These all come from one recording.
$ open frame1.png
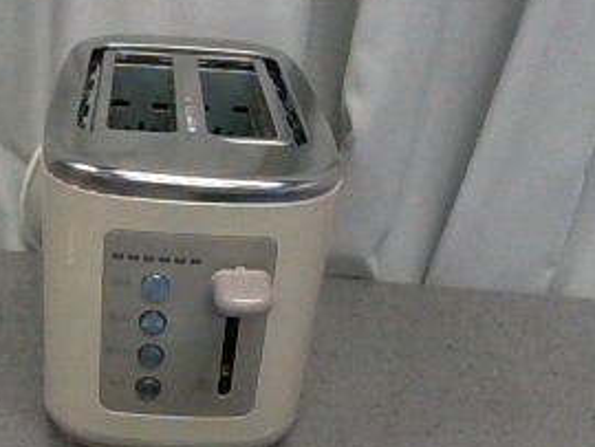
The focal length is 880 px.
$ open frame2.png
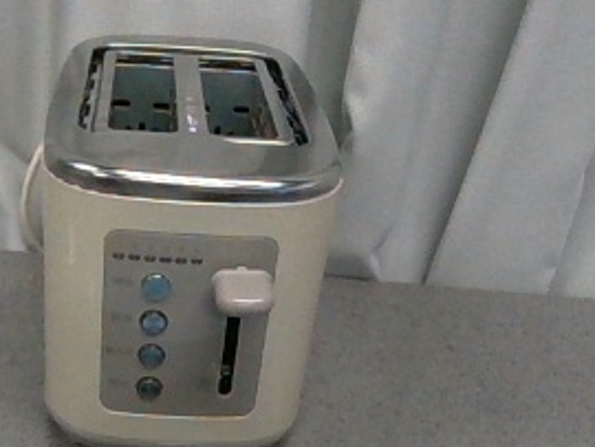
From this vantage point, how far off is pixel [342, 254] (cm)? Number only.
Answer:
72.3
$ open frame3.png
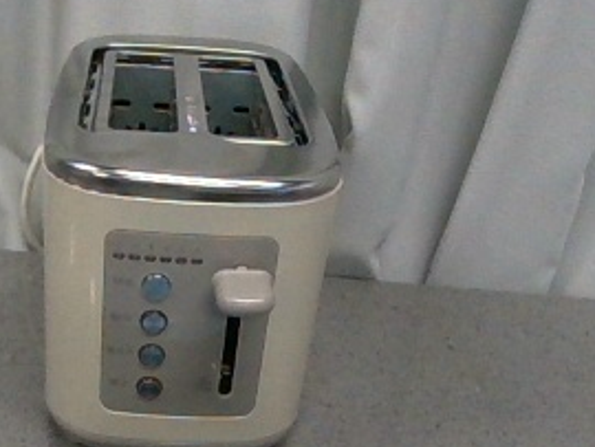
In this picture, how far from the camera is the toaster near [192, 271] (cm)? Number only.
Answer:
43.0
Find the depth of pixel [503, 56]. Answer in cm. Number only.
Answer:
67.5
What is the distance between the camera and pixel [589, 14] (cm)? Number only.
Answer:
64.4
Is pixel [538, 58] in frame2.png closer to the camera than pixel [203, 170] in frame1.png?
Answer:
No.
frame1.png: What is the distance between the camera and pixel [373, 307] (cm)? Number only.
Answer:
70.4
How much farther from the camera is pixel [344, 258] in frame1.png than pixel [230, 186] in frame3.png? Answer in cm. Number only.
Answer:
31.1
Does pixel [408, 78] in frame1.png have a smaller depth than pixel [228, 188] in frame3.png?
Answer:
No.
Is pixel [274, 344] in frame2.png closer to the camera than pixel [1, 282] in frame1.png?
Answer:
Yes.
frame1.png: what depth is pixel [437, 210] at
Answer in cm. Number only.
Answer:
72.9
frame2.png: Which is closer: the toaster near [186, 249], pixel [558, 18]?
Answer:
toaster near [186, 249]
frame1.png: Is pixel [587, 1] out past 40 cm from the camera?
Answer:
Yes.
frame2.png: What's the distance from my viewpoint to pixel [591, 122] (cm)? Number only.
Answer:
68.1
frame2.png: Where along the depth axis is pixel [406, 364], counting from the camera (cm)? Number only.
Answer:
63.7
